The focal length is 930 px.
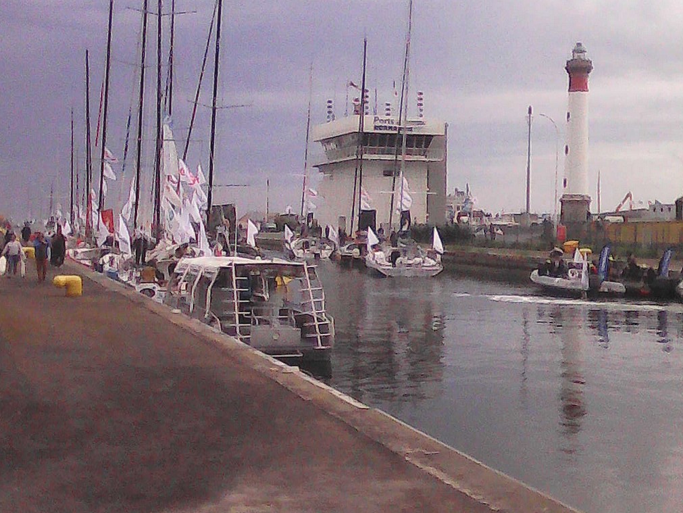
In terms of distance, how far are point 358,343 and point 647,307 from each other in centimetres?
1838

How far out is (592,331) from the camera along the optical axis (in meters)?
32.4

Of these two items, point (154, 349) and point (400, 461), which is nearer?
point (400, 461)

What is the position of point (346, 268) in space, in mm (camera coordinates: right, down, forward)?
(340, 873, 66560)

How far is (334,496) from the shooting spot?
644 centimetres

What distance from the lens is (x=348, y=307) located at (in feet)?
126

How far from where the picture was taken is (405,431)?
857 centimetres

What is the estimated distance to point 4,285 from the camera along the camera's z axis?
74.9ft

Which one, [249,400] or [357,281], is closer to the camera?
[249,400]

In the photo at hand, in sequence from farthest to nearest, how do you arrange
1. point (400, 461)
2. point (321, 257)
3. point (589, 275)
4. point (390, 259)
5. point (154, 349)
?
1. point (321, 257)
2. point (390, 259)
3. point (589, 275)
4. point (154, 349)
5. point (400, 461)

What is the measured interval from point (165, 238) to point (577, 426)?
2322cm

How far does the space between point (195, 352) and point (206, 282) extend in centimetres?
852

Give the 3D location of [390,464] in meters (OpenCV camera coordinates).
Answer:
(0.39, 1.65, 7.37)

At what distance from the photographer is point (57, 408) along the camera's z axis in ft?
28.6

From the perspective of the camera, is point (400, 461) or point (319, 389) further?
point (319, 389)

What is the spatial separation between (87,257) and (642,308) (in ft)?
83.5

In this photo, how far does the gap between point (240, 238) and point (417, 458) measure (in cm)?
4275

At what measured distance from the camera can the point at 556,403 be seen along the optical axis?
19.4 meters

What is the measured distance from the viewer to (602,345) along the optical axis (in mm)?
29092

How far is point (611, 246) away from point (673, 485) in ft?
167

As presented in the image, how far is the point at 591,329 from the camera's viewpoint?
33.0 meters

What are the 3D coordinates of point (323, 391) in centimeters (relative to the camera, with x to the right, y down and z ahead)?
(-21, 153, 1056)

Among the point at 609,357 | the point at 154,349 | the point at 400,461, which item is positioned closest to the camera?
the point at 400,461
